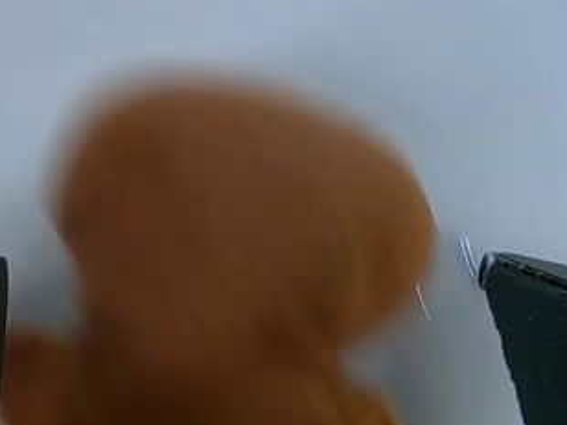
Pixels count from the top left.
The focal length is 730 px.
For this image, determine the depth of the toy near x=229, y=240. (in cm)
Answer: 11.1 cm
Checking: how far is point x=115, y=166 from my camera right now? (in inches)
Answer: 4.5 in
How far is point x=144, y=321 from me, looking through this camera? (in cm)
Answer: 10.4 cm
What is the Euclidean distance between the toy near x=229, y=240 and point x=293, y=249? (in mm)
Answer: 10 mm
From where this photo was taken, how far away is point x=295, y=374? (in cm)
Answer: 11.0 cm
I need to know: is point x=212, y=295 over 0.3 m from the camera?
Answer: No
